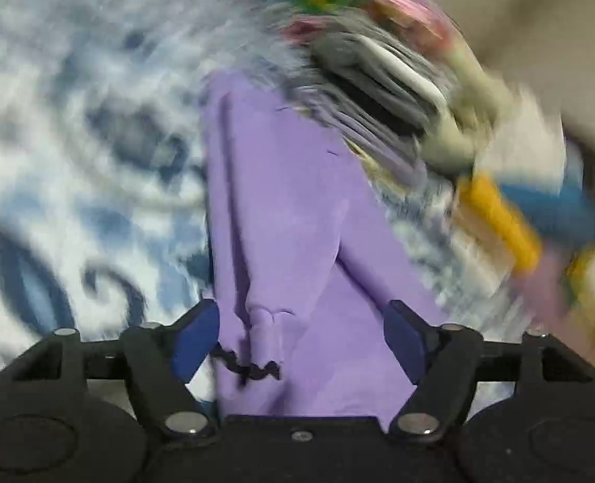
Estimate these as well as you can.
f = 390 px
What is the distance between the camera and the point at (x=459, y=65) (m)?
0.850 m
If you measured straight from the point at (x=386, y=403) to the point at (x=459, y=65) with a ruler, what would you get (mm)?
881 mm
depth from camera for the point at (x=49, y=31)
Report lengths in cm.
27.7 cm
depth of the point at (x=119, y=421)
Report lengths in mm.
57 mm
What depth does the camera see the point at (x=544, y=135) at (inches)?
40.0 in
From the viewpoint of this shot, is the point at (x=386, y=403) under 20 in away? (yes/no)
yes
